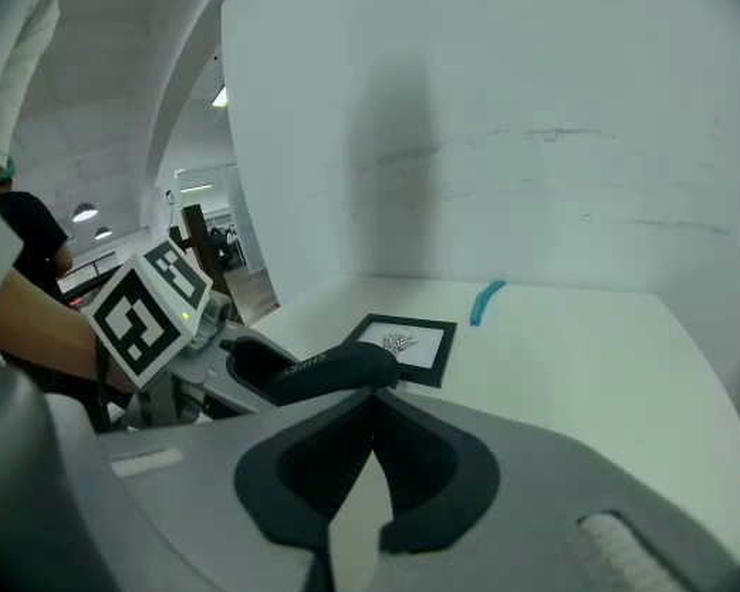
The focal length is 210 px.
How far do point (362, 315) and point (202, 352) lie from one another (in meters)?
0.276

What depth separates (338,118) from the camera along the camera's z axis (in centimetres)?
39.9

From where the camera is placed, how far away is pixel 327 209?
536 mm

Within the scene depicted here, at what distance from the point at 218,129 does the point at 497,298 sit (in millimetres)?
4347

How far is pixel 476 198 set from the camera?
0.345 meters

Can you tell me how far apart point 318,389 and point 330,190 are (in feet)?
1.578

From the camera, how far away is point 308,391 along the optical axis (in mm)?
175

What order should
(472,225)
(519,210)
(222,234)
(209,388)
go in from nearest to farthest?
(209,388)
(519,210)
(472,225)
(222,234)

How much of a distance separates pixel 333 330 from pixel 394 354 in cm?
13.6

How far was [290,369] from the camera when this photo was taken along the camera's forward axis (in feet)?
0.631

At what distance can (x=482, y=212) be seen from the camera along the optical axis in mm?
351

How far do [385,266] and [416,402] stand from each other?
450 mm

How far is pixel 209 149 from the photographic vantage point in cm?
263.5

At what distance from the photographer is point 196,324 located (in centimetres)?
11.4

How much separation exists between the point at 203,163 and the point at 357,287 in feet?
13.610

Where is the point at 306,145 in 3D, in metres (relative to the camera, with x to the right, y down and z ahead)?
(-0.168, -0.388, 0.474)

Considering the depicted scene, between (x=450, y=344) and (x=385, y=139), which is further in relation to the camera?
(x=385, y=139)

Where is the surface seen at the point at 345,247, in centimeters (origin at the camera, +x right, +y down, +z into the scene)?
(-6.5, -12.9, 56.0)

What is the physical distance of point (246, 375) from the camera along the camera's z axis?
0.629ft

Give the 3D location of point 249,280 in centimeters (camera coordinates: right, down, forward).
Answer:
(-216.0, -26.9, 356.0)

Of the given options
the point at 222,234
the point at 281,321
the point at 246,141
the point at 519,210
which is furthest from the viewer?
the point at 222,234

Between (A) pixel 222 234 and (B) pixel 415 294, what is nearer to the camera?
(B) pixel 415 294
